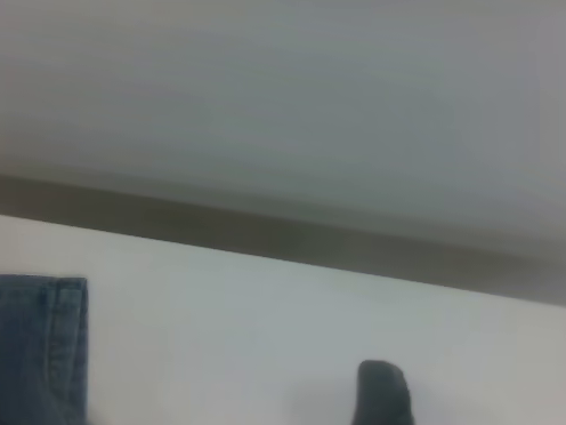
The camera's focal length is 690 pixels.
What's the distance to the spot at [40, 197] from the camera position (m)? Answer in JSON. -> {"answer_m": 0.633}
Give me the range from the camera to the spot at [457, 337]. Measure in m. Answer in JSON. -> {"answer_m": 0.528}
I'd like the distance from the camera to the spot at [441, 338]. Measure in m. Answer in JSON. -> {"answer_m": 0.526}
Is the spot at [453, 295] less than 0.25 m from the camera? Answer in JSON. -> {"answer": false}
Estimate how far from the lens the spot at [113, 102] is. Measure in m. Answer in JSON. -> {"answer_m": 0.479}
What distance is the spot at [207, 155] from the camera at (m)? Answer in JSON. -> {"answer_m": 0.531}
